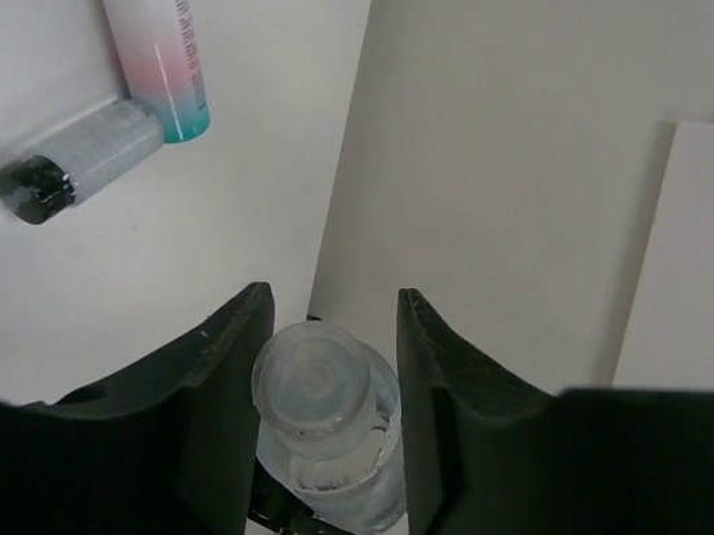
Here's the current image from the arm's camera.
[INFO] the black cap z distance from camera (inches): 10
